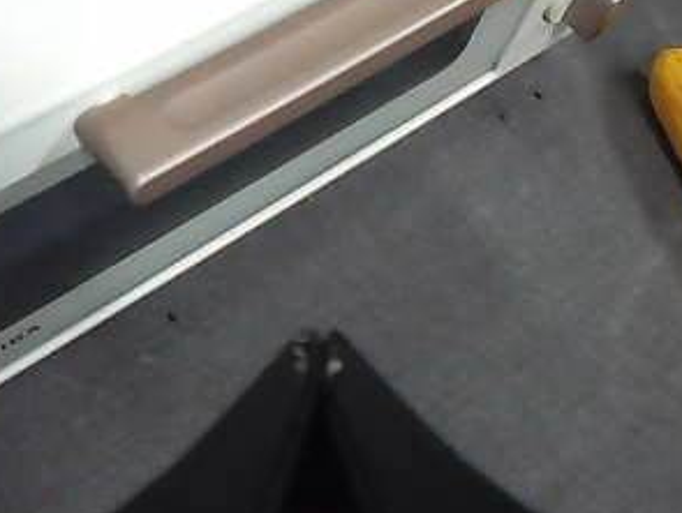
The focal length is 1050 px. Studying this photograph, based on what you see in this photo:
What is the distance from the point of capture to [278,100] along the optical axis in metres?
0.272

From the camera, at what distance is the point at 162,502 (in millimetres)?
90

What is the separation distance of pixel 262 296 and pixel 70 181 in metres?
0.176

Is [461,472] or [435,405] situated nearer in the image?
[461,472]

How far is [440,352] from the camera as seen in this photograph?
46.1cm

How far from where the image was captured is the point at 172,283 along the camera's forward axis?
45.5cm

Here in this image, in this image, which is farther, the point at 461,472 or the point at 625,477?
the point at 625,477

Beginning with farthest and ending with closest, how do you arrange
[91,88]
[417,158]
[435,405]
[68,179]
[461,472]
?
[417,158], [435,405], [68,179], [91,88], [461,472]

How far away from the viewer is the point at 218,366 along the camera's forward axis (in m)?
0.444

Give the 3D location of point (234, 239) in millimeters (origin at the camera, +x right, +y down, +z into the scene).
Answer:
(-45, -7, 440)

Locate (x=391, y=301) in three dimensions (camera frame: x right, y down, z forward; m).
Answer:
(0.022, 0.020, 0.467)

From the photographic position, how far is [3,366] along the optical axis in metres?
0.390

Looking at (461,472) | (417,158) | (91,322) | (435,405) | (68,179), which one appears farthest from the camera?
(417,158)

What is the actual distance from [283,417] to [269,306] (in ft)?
1.159

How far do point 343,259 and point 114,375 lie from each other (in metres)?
0.111

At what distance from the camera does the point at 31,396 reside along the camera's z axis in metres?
0.426

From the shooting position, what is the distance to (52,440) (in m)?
0.421

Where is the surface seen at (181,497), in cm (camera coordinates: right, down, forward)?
(-1.3, 2.0, 9.1)

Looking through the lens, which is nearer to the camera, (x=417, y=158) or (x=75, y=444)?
(x=75, y=444)

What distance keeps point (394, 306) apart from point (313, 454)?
0.356m

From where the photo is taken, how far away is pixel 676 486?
45.5 centimetres

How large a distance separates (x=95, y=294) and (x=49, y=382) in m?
0.062

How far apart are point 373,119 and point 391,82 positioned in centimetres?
2.8
